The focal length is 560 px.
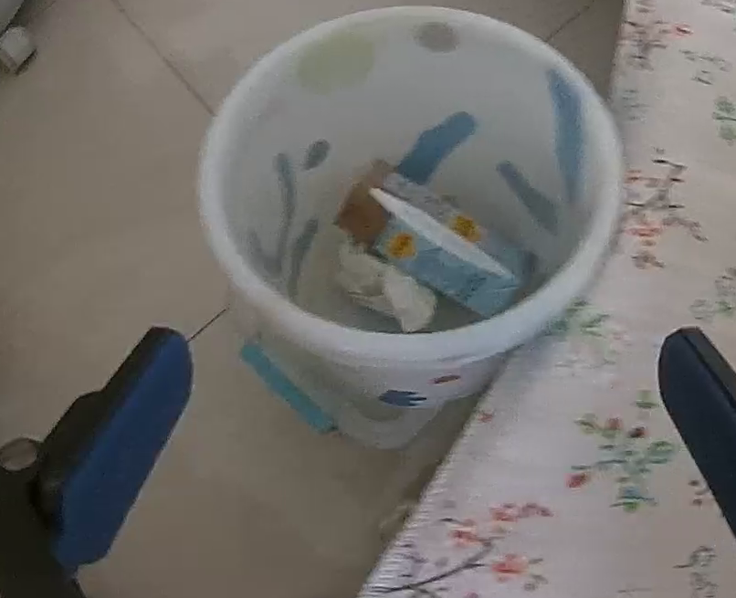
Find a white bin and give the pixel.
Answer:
(265, 333)

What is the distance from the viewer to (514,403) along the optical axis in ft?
0.670

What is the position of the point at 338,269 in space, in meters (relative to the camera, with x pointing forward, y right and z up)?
(0.382, -0.020, 0.020)

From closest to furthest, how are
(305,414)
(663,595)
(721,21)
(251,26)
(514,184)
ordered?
(663,595) < (721,21) < (514,184) < (305,414) < (251,26)

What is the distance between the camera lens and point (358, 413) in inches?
14.85

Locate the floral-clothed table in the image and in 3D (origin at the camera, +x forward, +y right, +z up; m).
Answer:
[630, 563], at (0.167, 0.087, -0.098)

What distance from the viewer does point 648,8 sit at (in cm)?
25.5

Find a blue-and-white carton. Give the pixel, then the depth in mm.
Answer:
(446, 246), 333 mm

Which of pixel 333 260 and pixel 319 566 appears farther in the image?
pixel 319 566

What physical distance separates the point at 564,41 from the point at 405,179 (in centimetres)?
41.9

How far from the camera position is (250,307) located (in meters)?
0.213

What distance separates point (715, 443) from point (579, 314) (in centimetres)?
12.4

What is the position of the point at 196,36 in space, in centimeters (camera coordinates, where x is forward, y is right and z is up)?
(64.4, -22.9, 32.6)

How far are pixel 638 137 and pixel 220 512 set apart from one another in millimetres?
450

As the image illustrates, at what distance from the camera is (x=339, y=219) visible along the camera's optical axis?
0.346 metres

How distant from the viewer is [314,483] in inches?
19.04

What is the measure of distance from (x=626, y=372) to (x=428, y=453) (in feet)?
1.051

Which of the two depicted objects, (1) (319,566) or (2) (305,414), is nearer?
(2) (305,414)

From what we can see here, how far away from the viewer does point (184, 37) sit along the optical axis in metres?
0.645

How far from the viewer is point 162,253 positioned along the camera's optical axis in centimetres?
55.6
